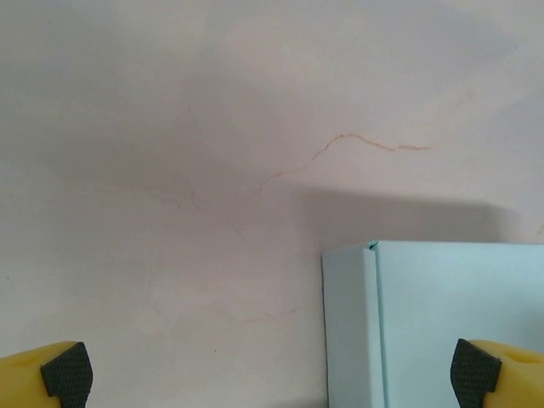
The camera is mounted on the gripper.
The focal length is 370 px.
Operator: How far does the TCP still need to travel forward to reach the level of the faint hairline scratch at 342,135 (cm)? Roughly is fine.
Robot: 15 cm
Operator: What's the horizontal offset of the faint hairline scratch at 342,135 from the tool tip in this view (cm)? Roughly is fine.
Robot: 4 cm to the right
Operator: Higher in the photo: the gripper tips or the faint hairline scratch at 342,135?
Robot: the faint hairline scratch at 342,135
